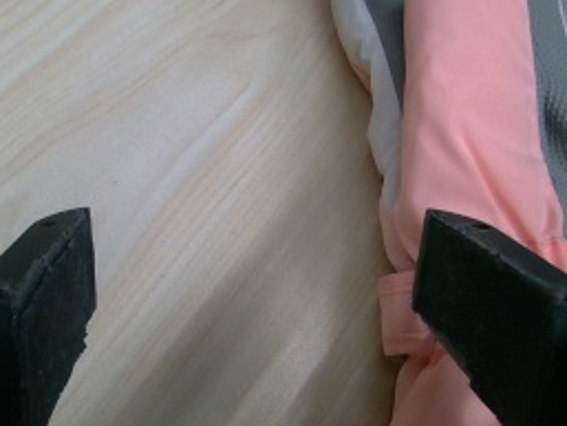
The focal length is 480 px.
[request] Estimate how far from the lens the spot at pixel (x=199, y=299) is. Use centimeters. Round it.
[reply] 14 cm
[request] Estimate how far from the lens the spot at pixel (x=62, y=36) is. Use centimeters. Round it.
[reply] 16 cm
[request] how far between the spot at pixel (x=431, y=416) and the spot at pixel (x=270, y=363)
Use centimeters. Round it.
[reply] 5 cm
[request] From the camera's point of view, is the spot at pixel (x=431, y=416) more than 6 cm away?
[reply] yep
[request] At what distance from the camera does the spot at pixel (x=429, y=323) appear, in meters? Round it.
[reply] 0.10 m
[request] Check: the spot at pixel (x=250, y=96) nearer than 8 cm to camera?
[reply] nope
